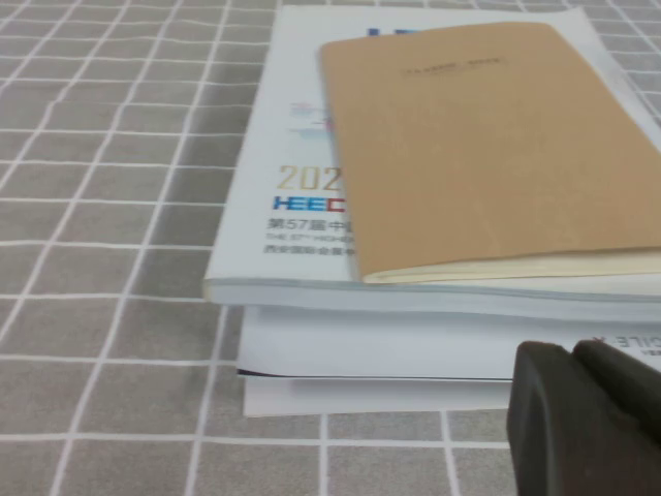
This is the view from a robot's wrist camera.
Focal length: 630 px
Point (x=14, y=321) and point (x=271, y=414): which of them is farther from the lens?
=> point (x=14, y=321)
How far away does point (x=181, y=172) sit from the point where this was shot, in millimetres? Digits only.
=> 381
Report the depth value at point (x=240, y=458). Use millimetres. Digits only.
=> 240
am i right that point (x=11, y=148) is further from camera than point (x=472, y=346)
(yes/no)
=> yes
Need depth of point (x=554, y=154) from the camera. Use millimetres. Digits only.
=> 297
